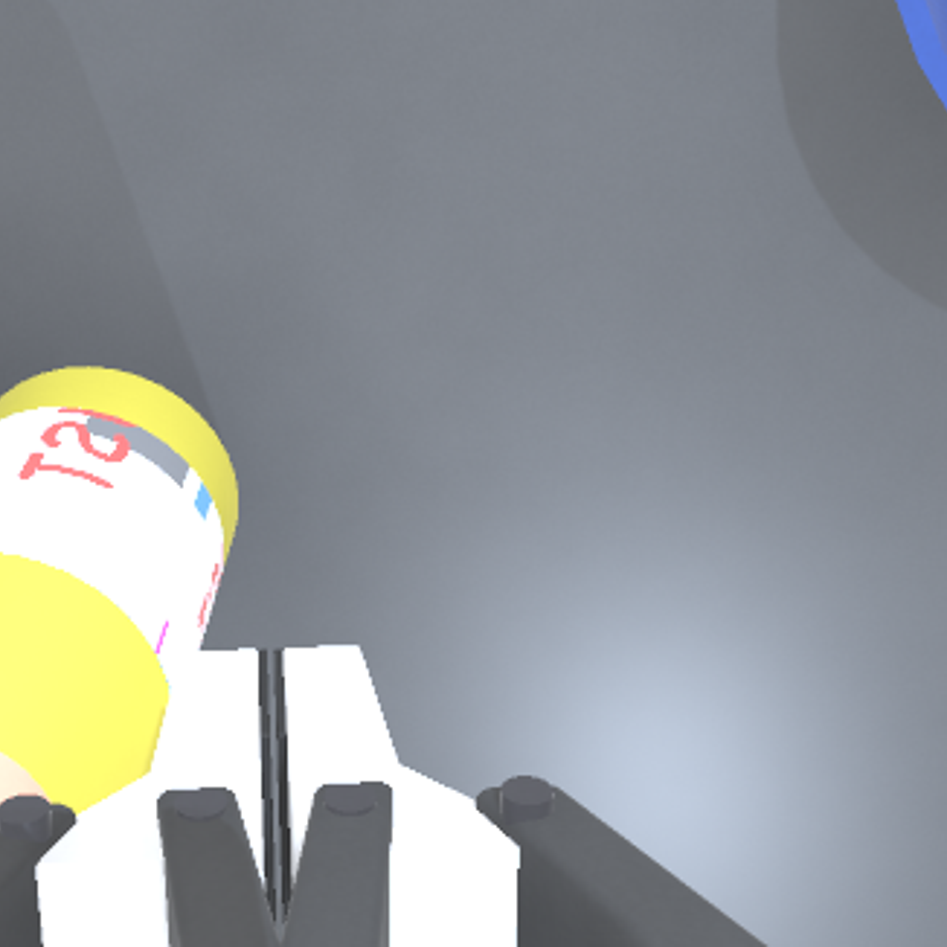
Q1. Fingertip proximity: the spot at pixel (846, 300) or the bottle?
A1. bottle

